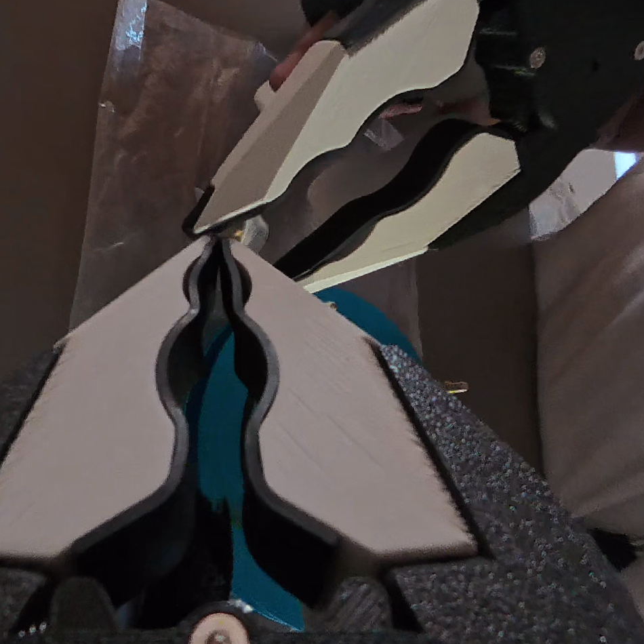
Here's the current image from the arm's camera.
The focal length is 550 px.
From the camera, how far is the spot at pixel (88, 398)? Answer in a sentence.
The range from the camera to the spot at pixel (88, 398) is 8.0 centimetres.
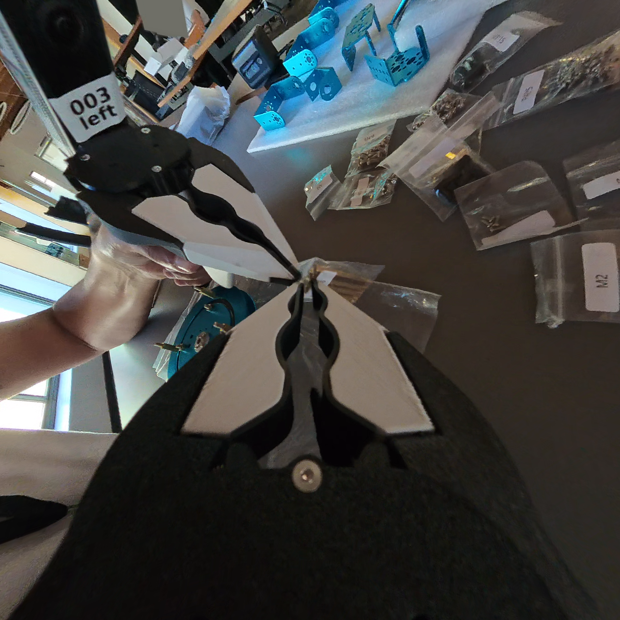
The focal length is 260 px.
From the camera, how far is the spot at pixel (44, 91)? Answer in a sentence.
The range from the camera to the spot at pixel (44, 91) is 13.2 centimetres.
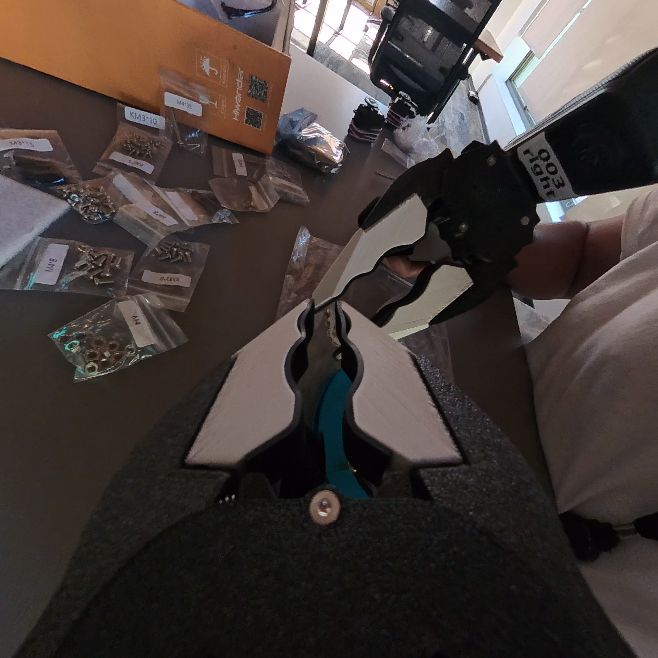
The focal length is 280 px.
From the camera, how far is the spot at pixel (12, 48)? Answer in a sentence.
The range from the camera to the spot at pixel (12, 48) is 22.0 centimetres.
